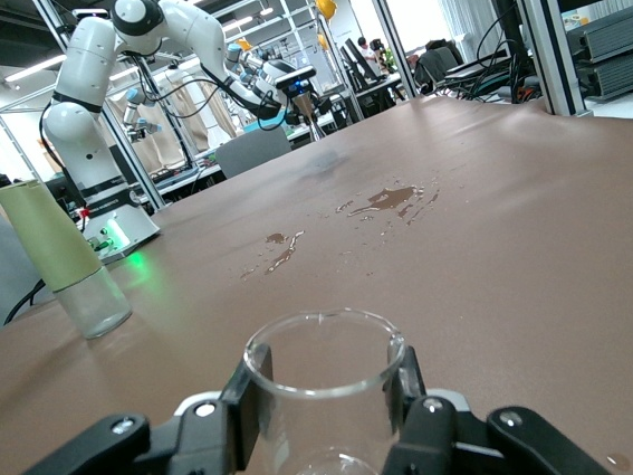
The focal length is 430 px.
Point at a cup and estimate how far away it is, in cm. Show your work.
Location: (328, 410)
Edges: (259, 391), (392, 391)
Size in the image = 392 - 259 = 133 px
True size ≈ 4.0 cm
Distance from the camera = focal length * true size / size in the image = 430 * 4.0 / 133 = 12.9 cm
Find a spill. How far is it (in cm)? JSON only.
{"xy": [284, 257], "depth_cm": 61.2}
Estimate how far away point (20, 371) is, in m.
0.609
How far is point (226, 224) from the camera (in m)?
0.985
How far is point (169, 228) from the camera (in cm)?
126.0
